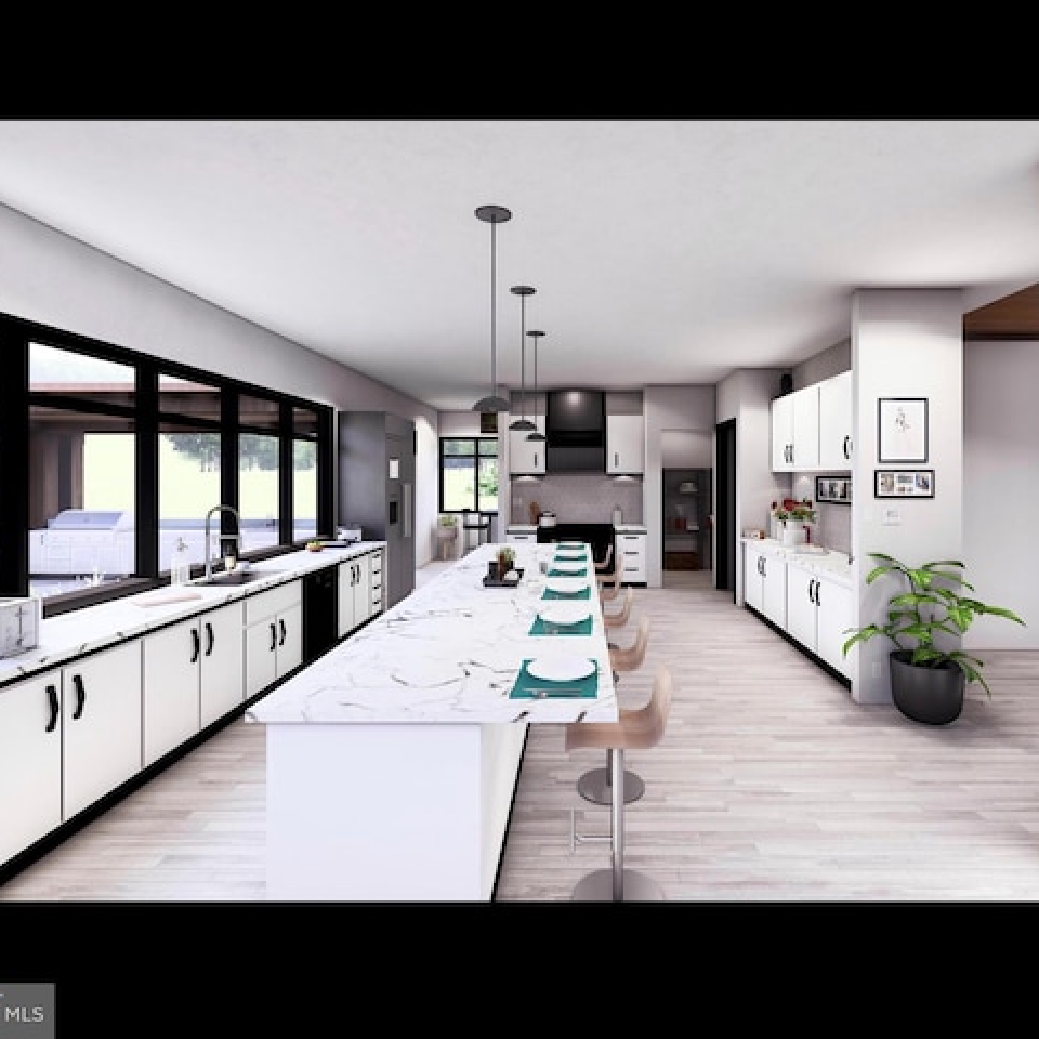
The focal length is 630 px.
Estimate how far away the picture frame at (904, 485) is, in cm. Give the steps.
Opposite edges: (874, 483), (935, 483)
True size ≈ 40.5 cm
Size in the image = 935 − 874 = 61 px
Depth = focal length × true size / size in the image = 630 × 40.5 / 61 = 418.3 cm
